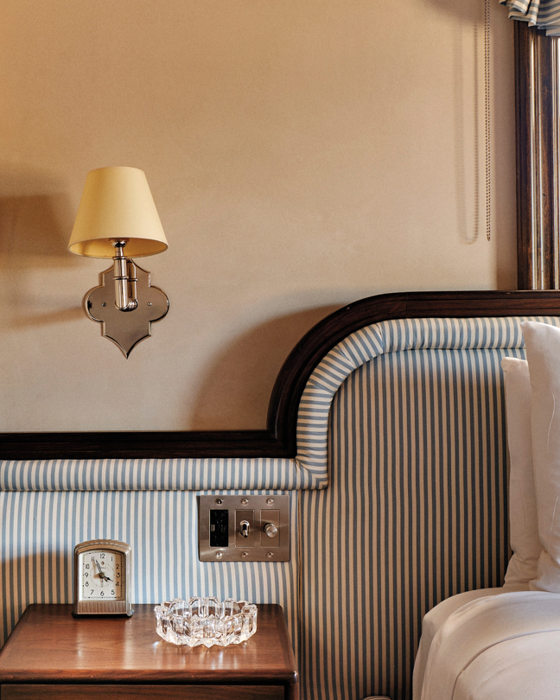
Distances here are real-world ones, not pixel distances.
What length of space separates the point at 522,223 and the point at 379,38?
54 centimetres

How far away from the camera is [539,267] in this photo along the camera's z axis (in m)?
1.84

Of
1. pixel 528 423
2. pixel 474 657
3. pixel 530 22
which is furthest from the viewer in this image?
pixel 530 22

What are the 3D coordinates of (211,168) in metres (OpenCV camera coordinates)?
(-0.16, -0.41, 1.79)

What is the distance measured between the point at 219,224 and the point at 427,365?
0.57 meters

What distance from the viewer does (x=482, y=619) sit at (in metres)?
1.38

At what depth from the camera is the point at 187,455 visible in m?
1.72

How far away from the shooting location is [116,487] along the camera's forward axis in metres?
1.67

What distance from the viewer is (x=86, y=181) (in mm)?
1604

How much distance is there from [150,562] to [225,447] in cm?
30

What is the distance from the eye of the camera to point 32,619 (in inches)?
60.3

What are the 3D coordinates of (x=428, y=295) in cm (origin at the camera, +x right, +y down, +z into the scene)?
(33, -12, 174)

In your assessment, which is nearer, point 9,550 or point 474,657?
point 474,657

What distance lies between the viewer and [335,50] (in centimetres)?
183

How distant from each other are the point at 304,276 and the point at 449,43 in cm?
64

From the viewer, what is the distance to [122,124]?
178cm

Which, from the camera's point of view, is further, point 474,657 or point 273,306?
point 273,306

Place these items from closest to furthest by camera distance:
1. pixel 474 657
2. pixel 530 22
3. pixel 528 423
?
1. pixel 474 657
2. pixel 528 423
3. pixel 530 22

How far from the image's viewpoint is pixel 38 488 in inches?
65.8

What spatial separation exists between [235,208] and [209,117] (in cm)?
22

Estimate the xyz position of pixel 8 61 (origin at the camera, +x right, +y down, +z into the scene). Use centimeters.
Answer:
(-62, -66, 177)

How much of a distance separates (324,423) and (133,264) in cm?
55

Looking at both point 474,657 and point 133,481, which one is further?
point 133,481
